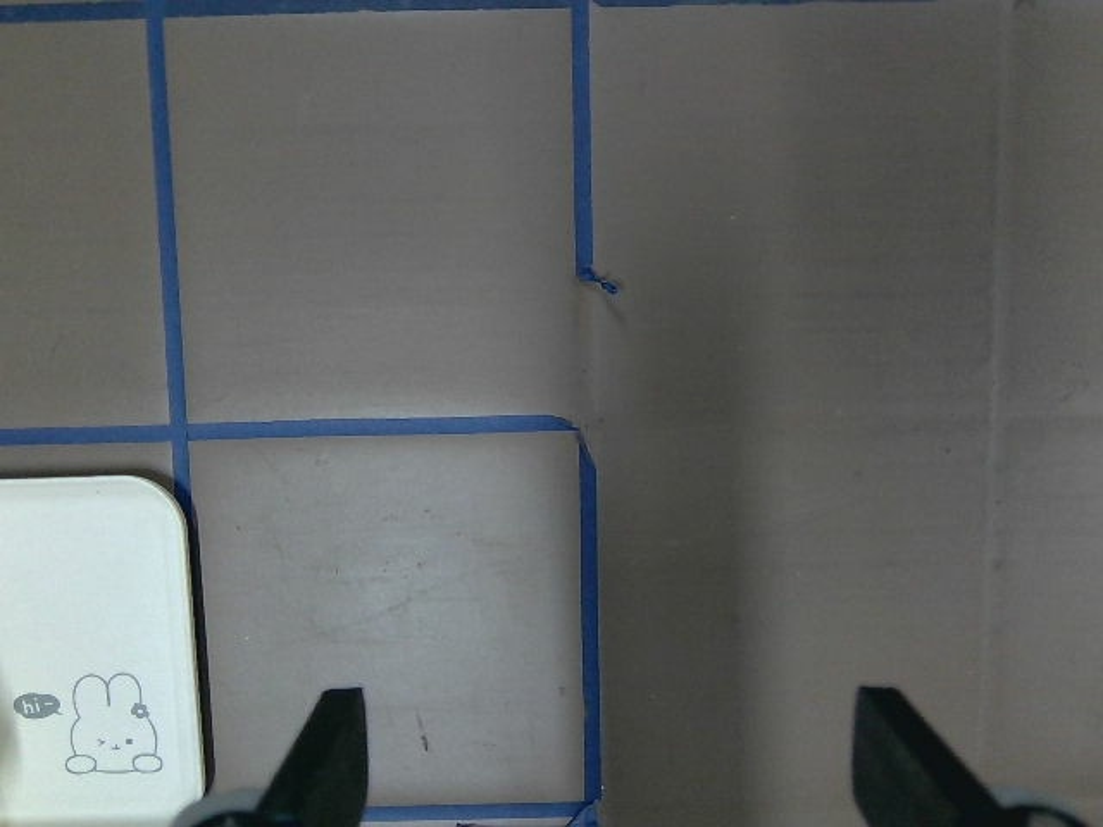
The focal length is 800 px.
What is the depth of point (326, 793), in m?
0.120
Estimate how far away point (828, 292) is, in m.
0.465
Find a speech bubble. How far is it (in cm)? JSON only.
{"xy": [31, 705], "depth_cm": 48.3}
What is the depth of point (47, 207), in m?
0.459
